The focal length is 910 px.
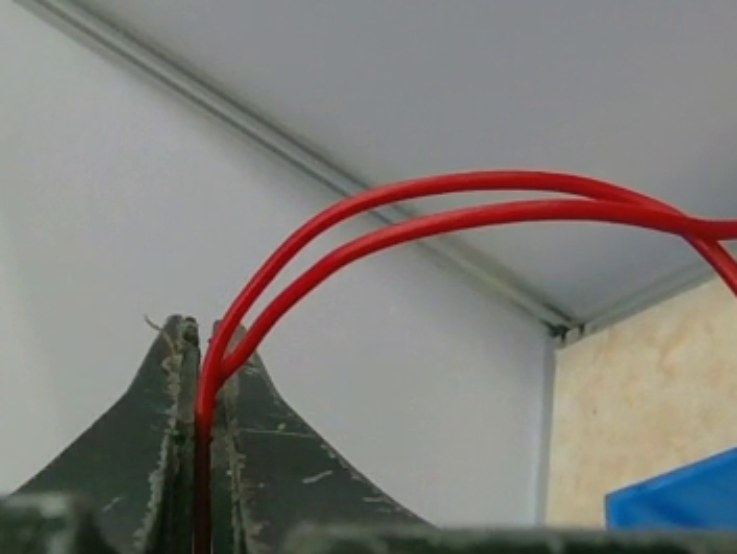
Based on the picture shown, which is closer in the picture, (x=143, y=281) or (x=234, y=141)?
(x=143, y=281)

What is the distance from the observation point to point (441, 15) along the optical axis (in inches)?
35.45

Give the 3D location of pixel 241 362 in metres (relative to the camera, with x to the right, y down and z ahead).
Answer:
(-0.018, 0.012, 0.122)

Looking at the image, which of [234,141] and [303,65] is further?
[234,141]

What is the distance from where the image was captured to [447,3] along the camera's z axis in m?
0.888

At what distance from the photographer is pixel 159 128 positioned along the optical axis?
38.84 inches

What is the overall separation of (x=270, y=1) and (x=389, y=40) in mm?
129

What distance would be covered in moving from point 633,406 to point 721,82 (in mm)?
340

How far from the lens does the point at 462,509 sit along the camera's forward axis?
1012 mm

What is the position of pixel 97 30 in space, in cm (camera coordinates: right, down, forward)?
(-30.5, -27.8, 96.9)

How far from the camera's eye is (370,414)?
0.993 meters

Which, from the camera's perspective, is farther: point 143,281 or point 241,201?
point 241,201

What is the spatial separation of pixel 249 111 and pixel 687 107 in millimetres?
459

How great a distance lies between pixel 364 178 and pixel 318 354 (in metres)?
0.235

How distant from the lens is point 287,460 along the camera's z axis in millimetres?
90

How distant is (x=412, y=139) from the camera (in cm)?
103.1

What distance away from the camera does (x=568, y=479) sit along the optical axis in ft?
3.392
